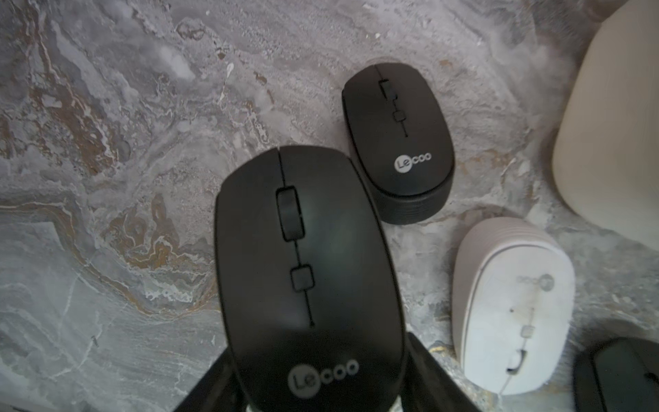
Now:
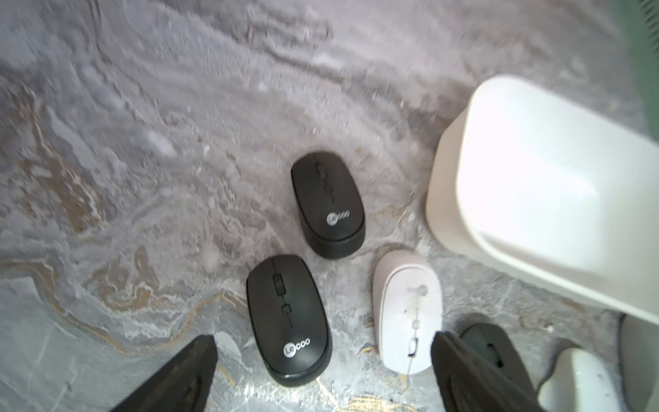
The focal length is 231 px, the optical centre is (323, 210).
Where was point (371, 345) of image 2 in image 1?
[444, 344]
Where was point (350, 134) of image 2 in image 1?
[432, 39]
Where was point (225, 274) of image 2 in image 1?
hidden
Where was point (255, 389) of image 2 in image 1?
hidden
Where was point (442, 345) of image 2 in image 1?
on the gripper
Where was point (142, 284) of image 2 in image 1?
[161, 239]
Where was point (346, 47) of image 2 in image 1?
out of view
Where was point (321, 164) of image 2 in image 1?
[388, 81]
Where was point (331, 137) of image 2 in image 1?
[403, 44]
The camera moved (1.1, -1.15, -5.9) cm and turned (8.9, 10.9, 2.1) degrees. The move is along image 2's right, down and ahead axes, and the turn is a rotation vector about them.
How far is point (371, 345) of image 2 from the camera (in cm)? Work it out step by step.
In image 1: (444, 344)
Lens distortion: small, but non-square pixels can throw off triangulation
Depth by eye ≈ 20.5 cm
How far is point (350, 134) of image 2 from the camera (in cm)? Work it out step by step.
In image 1: (432, 39)
Lens distortion: small, but non-square pixels can throw off triangulation
Depth by eye ≈ 24.6 cm
